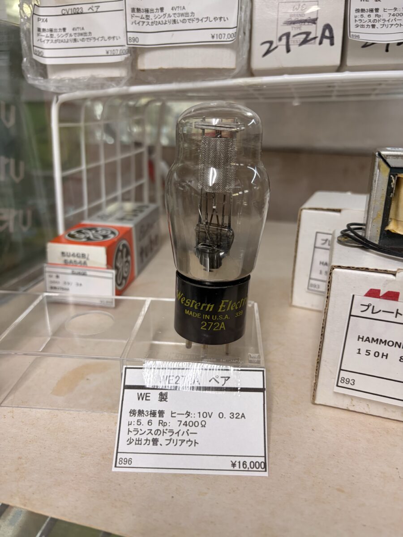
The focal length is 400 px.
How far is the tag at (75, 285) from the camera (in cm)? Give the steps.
Opposite edges: (44, 282), (115, 289)
Real span ~ 4.9 cm
Apparent span = sqrt((115 - 44)**2 + (289 - 282)**2) = 71 px
Distance = focal length * real span / apparent span = 400 * 4.9 / 71 = 27.6 cm
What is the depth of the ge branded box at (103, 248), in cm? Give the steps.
Opposite edges: (46, 247), (159, 247)
Real span ~ 9.3 cm
Apparent span = 159 - 46 = 113 px
Distance = focal length * real span / apparent span = 400 * 9.3 / 113 = 32.9 cm
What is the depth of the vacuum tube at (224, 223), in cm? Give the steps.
Opposite edges: (216, 102), (216, 344)
Real span ~ 10.9 cm
Apparent span = 344 - 102 = 242 px
Distance = focal length * real span / apparent span = 400 * 10.9 / 242 = 18.0 cm
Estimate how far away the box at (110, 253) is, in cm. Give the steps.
Opposite edges: (46, 247), (160, 247)
Real span ~ 9.3 cm
Apparent span = 160 - 46 = 114 px
Distance = focal length * real span / apparent span = 400 * 9.3 / 114 = 32.6 cm
